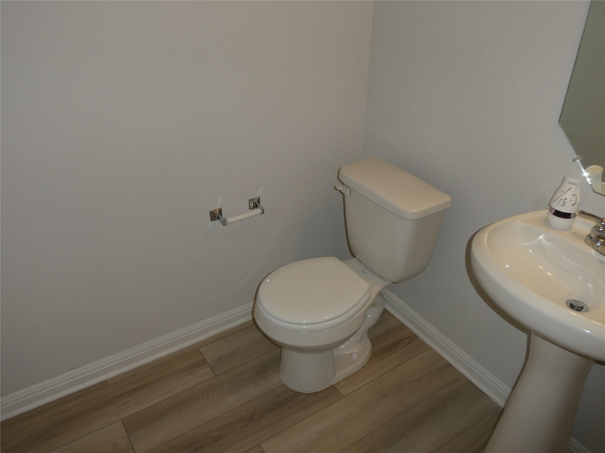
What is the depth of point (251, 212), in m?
1.909
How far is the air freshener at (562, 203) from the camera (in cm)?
134.0
